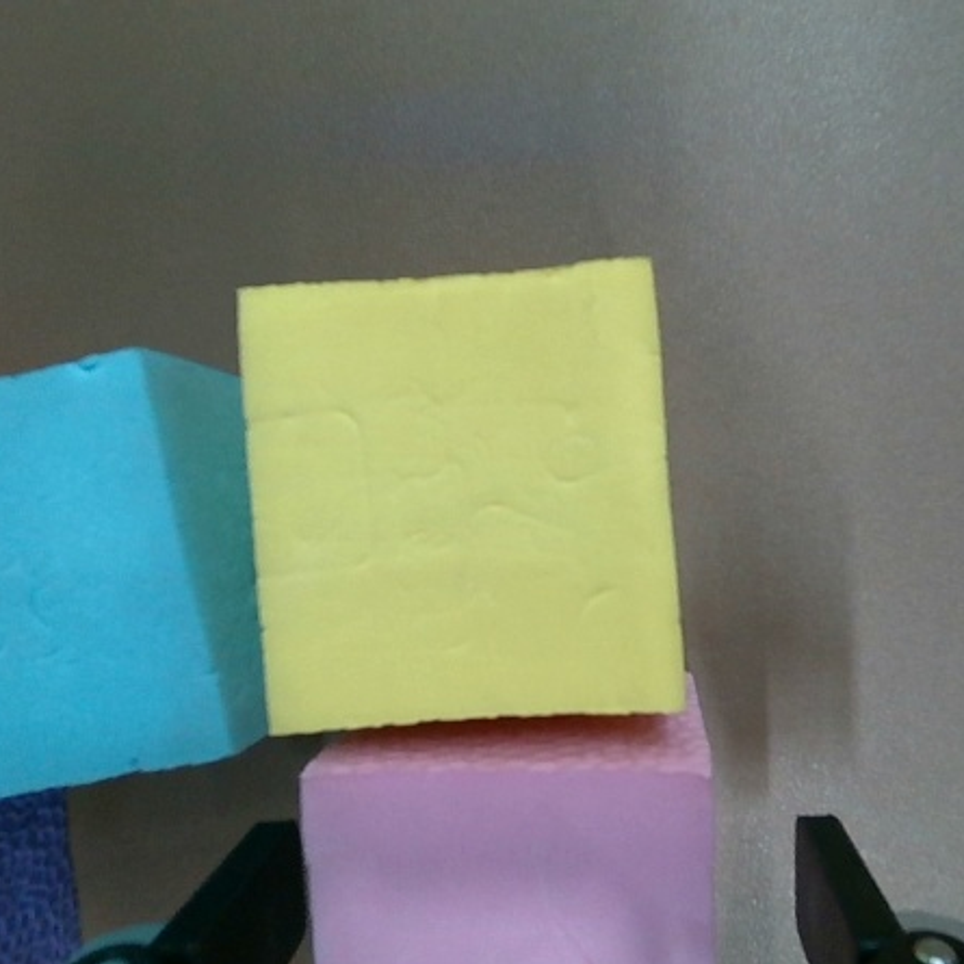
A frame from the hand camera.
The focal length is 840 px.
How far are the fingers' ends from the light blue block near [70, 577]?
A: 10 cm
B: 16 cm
A
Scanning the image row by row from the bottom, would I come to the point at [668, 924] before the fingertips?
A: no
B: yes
B
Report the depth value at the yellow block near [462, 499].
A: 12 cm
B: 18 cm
A
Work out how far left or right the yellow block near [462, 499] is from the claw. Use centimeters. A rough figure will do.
Left: 1 cm.
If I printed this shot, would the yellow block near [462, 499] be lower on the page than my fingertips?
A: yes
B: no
B
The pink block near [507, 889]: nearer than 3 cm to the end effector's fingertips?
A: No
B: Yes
A
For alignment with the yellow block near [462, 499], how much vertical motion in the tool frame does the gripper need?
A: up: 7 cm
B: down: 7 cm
A
